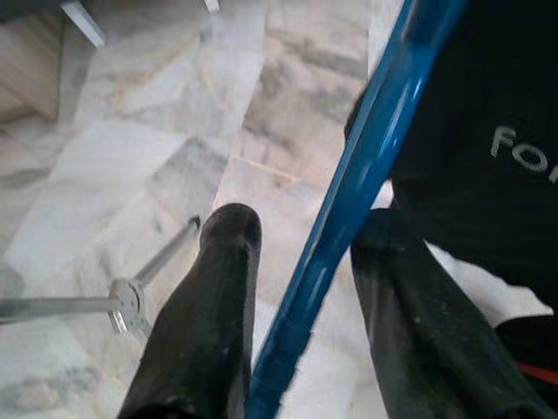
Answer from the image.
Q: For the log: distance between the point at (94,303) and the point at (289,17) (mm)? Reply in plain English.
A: A straight line from the point at (94,303) to the point at (289,17) would be 970 mm long.
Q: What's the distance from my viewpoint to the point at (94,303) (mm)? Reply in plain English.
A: The point at (94,303) is at a depth of 476 mm.
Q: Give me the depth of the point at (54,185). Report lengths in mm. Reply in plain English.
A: The photo places the point at (54,185) at a depth of 994 mm.
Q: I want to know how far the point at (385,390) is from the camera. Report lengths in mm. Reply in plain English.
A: The point at (385,390) sits 76 mm from the camera.
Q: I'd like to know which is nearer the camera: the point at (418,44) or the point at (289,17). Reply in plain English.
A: Checking the point at (418,44) against the point at (289,17), the one with less depth is the point at (418,44).
